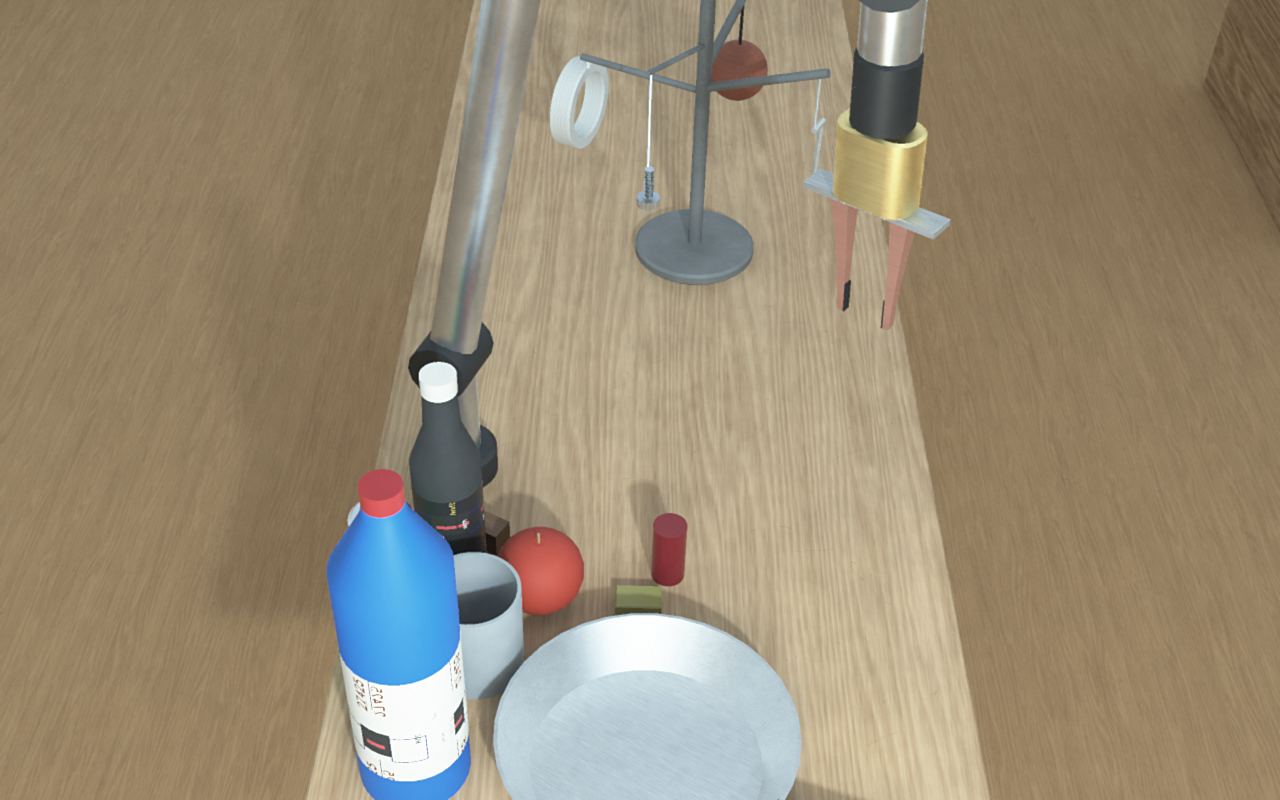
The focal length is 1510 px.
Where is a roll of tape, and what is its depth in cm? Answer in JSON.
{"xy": [568, 100], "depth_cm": 164.1}
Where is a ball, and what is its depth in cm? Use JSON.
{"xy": [738, 67], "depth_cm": 165.1}
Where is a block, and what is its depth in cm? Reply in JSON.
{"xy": [638, 599], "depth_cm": 132.2}
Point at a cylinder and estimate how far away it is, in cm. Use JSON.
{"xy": [669, 549], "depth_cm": 132.0}
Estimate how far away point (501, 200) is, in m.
1.227
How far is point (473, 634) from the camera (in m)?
1.199
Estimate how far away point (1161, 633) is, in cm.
213.2
